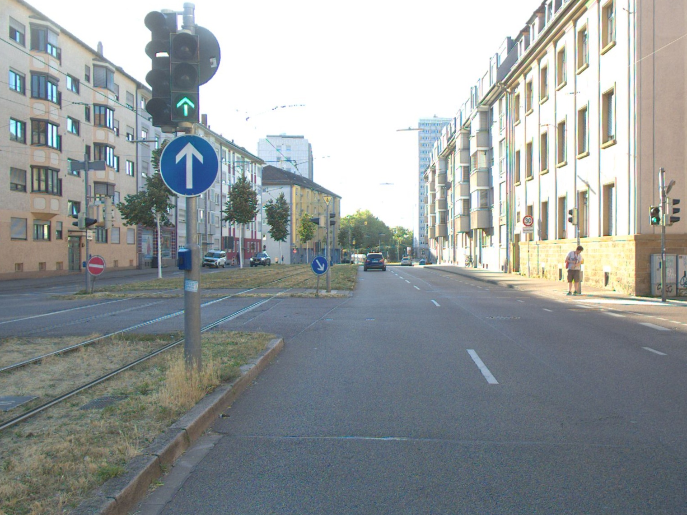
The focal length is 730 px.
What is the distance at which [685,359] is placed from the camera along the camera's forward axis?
10290mm

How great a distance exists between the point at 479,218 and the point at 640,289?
95.0 feet

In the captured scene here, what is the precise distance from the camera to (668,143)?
80.5ft

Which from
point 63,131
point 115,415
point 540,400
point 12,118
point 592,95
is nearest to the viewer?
point 115,415

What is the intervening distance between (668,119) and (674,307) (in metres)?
7.54

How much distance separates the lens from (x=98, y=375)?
9087 mm

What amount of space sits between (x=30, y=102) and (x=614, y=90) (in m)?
34.9

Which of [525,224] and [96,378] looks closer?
[96,378]

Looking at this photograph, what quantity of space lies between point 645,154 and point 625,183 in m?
1.31

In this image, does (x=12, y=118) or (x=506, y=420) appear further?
(x=12, y=118)

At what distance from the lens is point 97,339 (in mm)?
12182

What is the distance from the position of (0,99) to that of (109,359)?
121ft

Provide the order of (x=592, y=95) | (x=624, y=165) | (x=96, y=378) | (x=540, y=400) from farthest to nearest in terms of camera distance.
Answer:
(x=592, y=95), (x=624, y=165), (x=96, y=378), (x=540, y=400)

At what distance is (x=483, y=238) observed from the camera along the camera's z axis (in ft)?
185

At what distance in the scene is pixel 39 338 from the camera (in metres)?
12.7

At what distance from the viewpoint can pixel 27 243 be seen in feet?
148

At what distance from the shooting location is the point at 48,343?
12327 millimetres

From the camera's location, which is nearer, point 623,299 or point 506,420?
point 506,420

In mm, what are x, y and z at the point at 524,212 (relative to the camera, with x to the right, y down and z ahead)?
(10458, -2503, 41673)

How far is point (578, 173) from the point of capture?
31.2 meters

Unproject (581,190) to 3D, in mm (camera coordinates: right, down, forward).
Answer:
(10290, -2760, 30913)

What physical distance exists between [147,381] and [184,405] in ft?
5.30

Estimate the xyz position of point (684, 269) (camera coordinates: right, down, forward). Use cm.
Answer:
(1155, 38, 2410)
